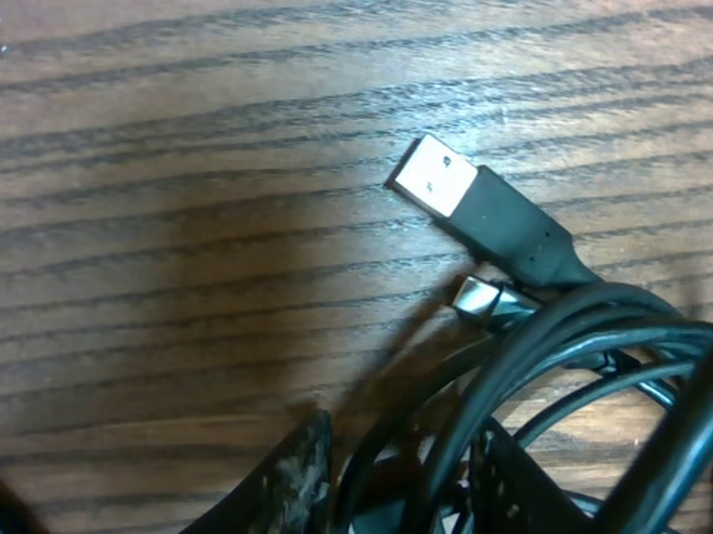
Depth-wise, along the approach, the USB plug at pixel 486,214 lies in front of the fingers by 0.022 m.
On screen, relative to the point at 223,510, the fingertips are higher.
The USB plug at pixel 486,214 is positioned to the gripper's right.
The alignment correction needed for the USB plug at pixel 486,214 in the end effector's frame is 0.017 m to the right and 0.039 m up.
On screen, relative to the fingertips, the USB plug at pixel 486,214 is higher.
